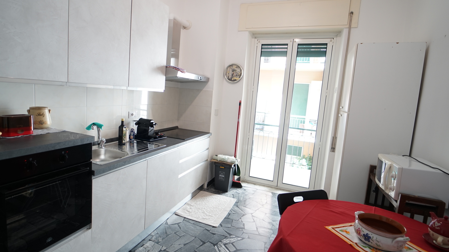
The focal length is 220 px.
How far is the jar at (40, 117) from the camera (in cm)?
173.9
